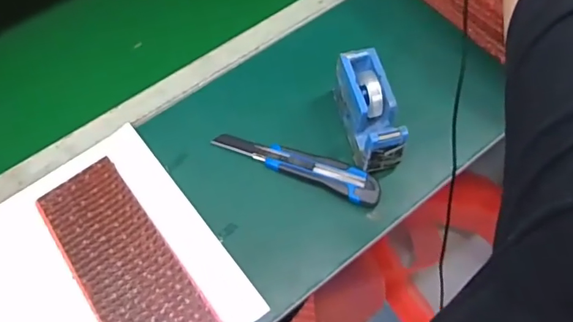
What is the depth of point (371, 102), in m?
0.547
